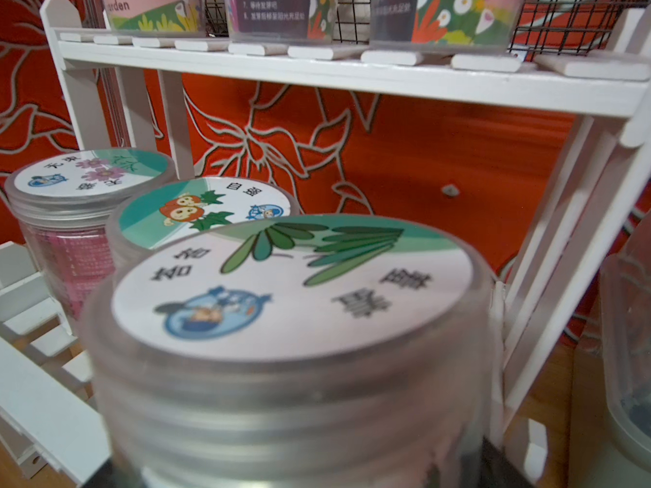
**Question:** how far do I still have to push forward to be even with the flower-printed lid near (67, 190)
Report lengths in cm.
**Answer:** 9.2 cm

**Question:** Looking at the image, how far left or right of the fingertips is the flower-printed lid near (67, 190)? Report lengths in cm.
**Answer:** Left 12.0 cm

